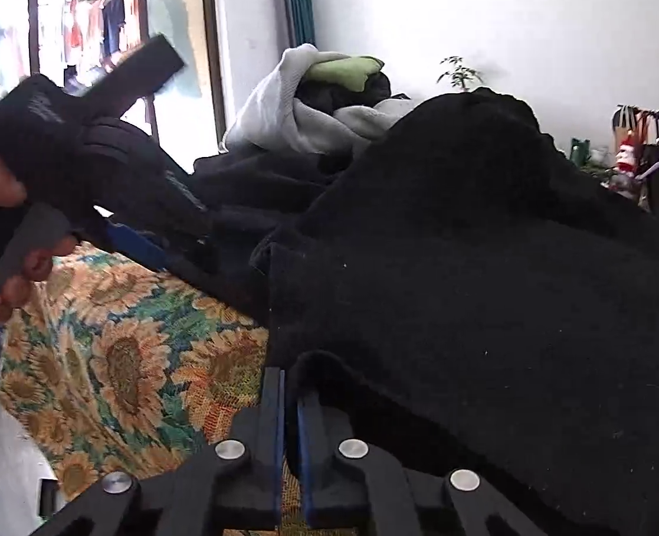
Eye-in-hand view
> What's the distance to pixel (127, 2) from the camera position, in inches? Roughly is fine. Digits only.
71
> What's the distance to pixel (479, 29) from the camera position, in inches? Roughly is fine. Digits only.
81
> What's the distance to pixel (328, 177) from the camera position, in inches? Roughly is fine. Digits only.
14
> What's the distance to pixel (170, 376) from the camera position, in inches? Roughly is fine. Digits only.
6
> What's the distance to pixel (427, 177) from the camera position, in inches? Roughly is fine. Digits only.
13
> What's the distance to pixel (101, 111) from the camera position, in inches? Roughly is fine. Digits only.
5
